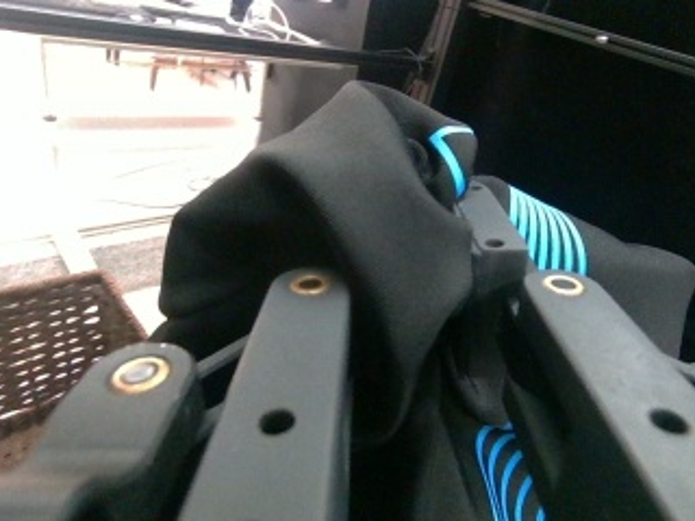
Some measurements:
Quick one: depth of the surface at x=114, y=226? In this image, the depth of the surface at x=114, y=226 is roughly 183.3 cm.
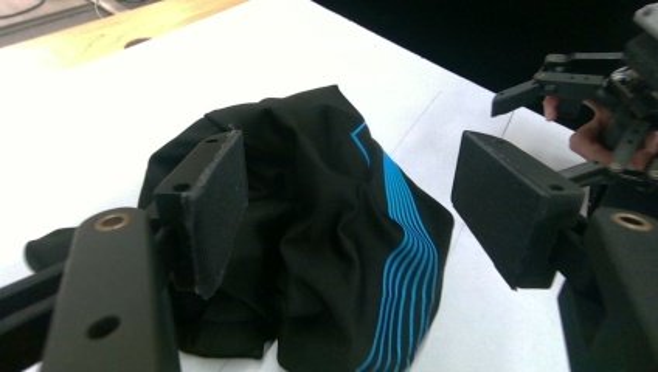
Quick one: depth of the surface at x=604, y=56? In this image, the depth of the surface at x=604, y=56 is roughly 28.1 cm.
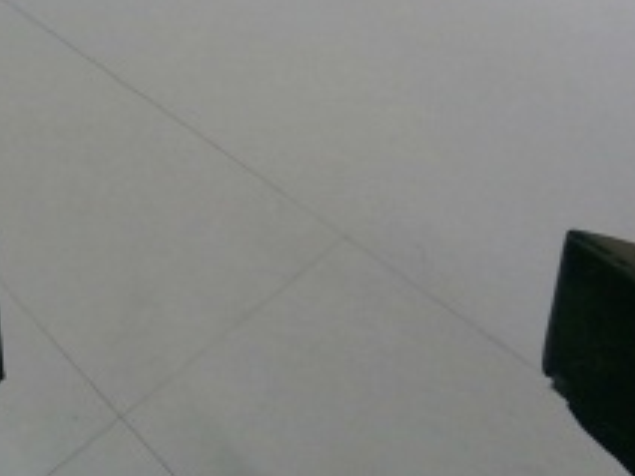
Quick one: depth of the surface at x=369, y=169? In this image, the depth of the surface at x=369, y=169 is roughly 24.2 cm.
